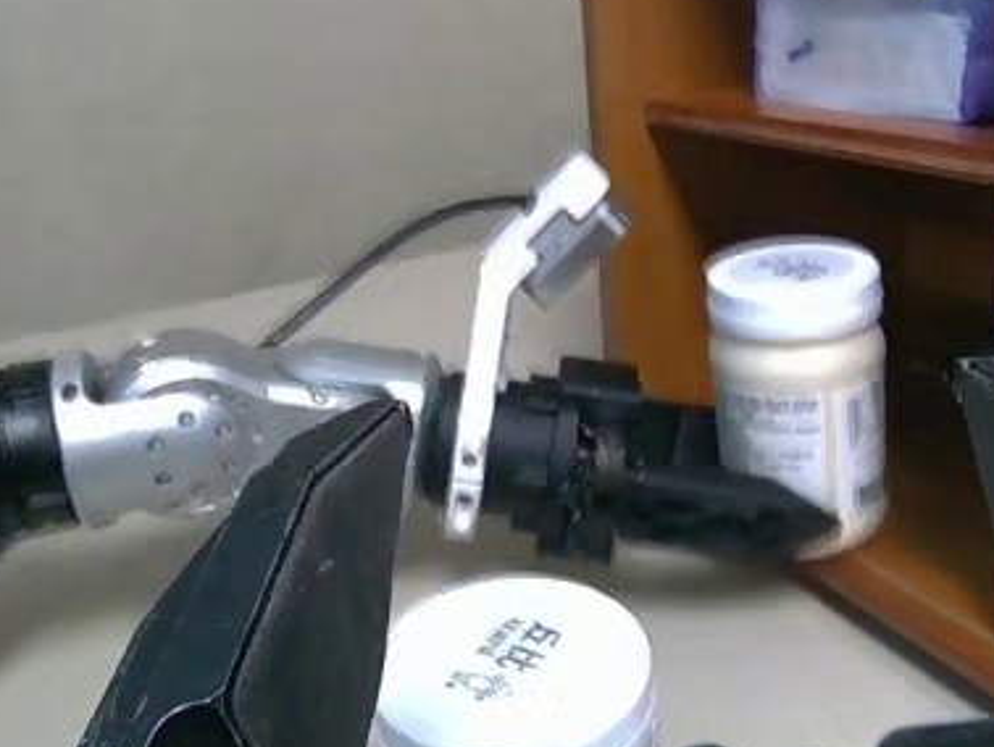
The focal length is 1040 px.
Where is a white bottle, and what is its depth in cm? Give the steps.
Pixel: (792, 301)
Edges: (715, 401), (881, 393)
Apparent span = √((881 - 715)² + (401 - 393)²) = 166 px
True span ≈ 5.0 cm
Distance = focal length · true span / apparent span = 1040 · 5.0 / 166 = 31.3 cm
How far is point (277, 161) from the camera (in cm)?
87.5
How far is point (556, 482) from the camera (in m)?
0.309
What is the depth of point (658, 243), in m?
0.417
